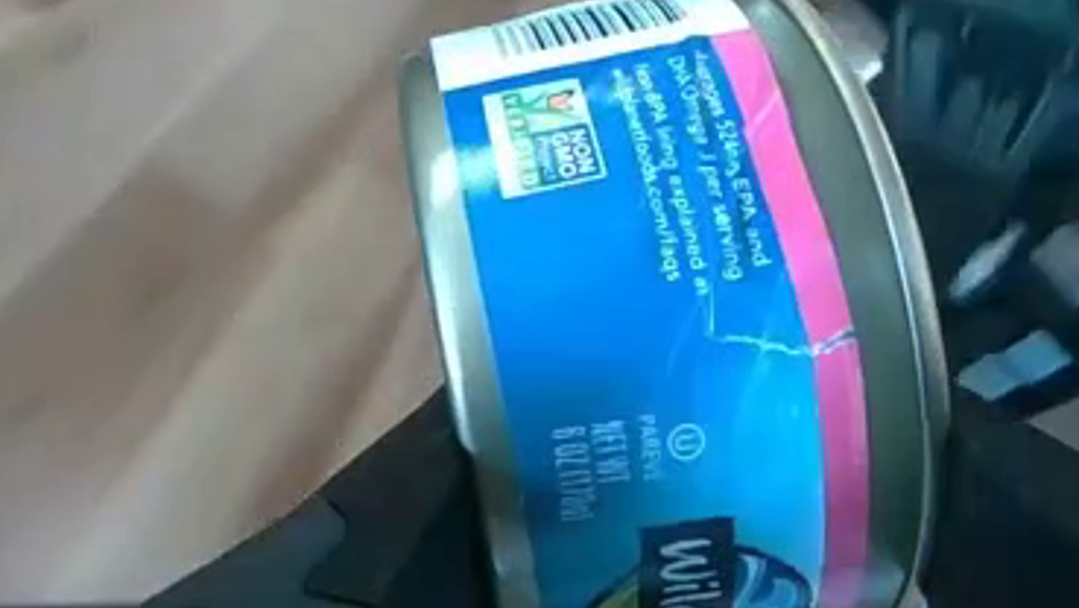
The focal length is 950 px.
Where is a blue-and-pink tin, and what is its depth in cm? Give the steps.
Location: (668, 308)
Endpoints: (445, 373), (927, 278)
Apparent span = sqrt((927 - 445)^2 + (373 - 278)^2) = 491 px
True span ≈ 4.5 cm
Depth = focal length * true span / apparent span = 950 * 4.5 / 491 = 8.7 cm
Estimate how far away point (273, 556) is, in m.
0.064
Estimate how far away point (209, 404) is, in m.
0.238
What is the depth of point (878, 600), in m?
0.095
